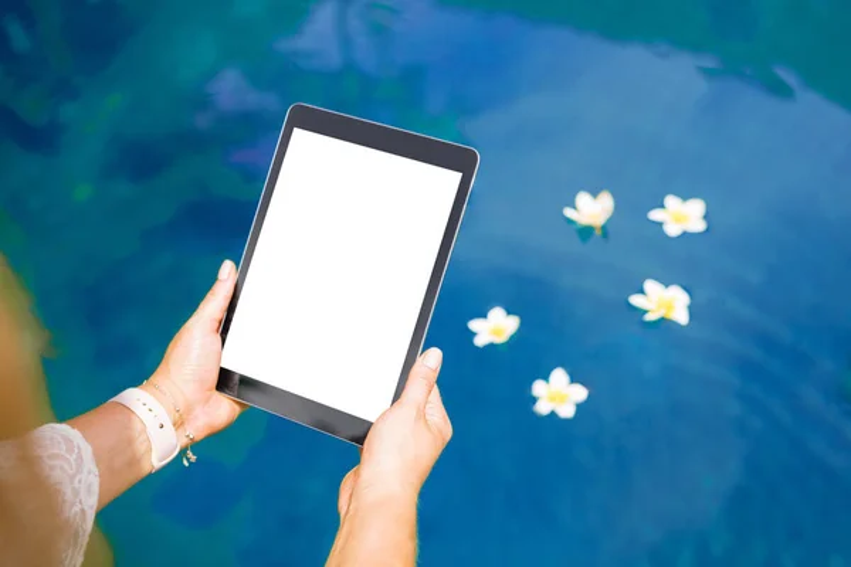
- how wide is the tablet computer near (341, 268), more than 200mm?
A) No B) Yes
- A) No
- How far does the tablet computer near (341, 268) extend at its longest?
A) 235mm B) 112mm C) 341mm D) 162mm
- A) 235mm
